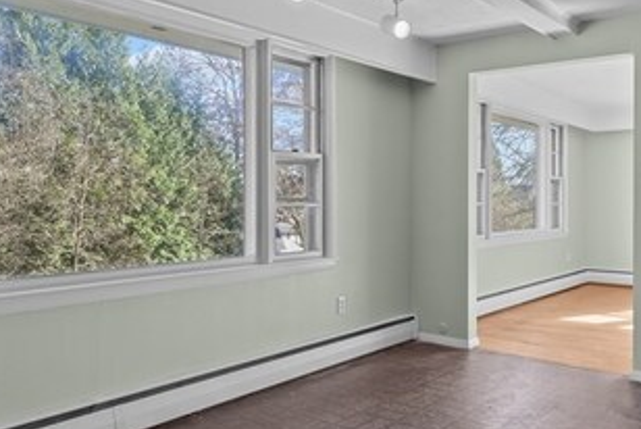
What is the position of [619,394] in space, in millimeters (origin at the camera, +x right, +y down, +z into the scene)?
(1883, 1129, 3646)

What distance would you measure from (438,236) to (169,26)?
8.83 ft

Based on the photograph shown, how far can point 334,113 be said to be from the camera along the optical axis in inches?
177

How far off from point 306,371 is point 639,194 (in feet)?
8.49

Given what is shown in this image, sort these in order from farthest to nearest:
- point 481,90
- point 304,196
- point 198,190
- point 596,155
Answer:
point 596,155
point 481,90
point 304,196
point 198,190

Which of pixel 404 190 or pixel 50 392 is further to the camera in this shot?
pixel 404 190

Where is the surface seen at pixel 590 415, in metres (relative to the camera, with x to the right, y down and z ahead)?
(1.54, 1.14, 3.33)

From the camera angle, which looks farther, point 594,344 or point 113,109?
point 594,344

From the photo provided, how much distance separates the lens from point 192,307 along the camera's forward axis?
369cm

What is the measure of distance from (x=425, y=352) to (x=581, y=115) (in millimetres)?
4826

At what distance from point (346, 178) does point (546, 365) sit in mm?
2042

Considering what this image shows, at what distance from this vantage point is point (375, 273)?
4.93 m

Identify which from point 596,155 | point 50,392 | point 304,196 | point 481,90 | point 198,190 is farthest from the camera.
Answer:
point 596,155

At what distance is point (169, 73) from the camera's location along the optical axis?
3.67 meters

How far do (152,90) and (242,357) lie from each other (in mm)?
1715

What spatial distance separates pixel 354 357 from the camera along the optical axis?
4681 millimetres

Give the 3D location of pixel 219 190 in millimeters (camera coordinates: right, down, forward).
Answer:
(-617, -156, 3946)

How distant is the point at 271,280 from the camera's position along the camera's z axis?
4.15 m

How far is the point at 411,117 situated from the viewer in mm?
5178

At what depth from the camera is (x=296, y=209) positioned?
4455mm

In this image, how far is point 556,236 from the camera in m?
7.78

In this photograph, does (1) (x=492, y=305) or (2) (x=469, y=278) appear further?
(1) (x=492, y=305)

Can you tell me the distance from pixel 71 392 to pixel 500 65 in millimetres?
3615
